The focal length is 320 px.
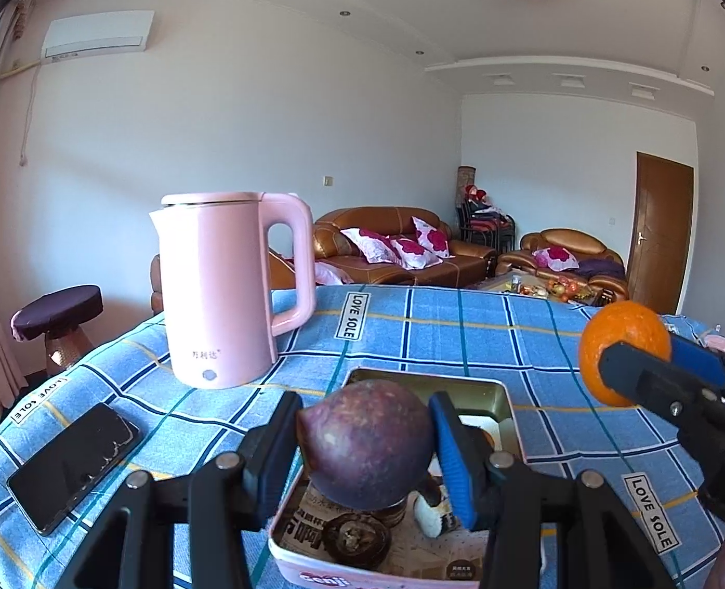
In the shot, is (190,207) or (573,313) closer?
(190,207)

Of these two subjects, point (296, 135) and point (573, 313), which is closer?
point (573, 313)

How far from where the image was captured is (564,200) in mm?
3425

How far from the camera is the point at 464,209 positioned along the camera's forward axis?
3.922 metres

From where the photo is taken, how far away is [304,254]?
0.355 m

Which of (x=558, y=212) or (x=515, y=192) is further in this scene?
(x=515, y=192)

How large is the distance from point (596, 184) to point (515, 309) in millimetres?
4093

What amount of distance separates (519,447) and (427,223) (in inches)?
131.78

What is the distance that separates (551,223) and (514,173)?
0.845 meters

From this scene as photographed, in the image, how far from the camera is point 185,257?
28.8cm

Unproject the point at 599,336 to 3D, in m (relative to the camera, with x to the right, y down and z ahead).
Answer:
(0.098, 0.015, 0.104)

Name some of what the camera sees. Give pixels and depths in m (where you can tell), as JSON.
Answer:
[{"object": "pink electric kettle", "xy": [229, 291], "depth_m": 0.313}, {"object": "dark purple round fruit", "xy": [367, 444], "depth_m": 0.086}, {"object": "black phone", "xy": [73, 473]}, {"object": "stool", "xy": [57, 312]}, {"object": "pink rectangular tin", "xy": [374, 585], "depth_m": 0.106}, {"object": "dark brown fruit", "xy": [356, 538], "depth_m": 0.141}]

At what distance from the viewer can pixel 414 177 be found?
3.579 m

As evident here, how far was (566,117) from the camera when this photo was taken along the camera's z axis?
3116mm

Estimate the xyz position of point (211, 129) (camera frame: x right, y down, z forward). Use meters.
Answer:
(-1.072, -1.200, 1.875)

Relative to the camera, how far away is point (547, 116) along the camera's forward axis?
329.2 centimetres

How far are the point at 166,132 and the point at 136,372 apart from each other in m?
2.083

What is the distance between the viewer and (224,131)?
6.397 feet
